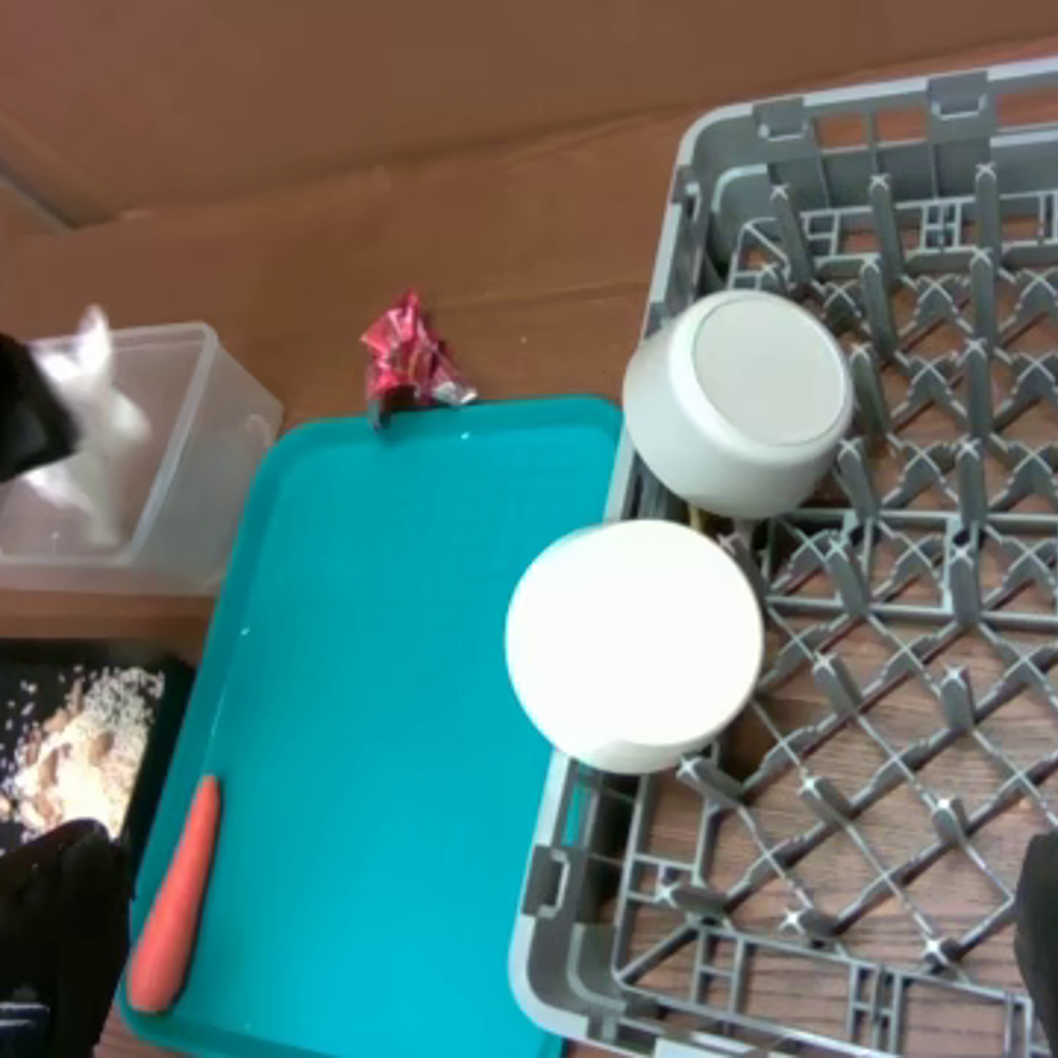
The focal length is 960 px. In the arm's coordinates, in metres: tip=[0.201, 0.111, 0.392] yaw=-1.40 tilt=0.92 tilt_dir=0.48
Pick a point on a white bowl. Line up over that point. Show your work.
White bowl: at (739, 386)
Spot straight below the gripper: (897, 949)
Offset right in the image ≈ -0.032 m
Offset up in the image ≈ 0.241 m
Image right, in the arm's axes = (cos(yaw), sin(yaw)) = (cos(-1.40), sin(-1.40)) = (0.170, -0.985)
Image up, in the arm's axes = (-sin(yaw), cos(yaw)) = (0.985, 0.170)
Move = offset right × image right + offset up × image up = -0.032 × (0.170, -0.985) + 0.241 × (0.985, 0.170) = (0.232, 0.072) m
Goal = tip + move = (0.201, 0.111) + (0.232, 0.072) = (0.433, 0.183) m
Length of the move = √(0.232² + 0.072²) = 0.243 m
Lined up before moving (within 0.02 m)? 0.243 ≥ 0.02, so no
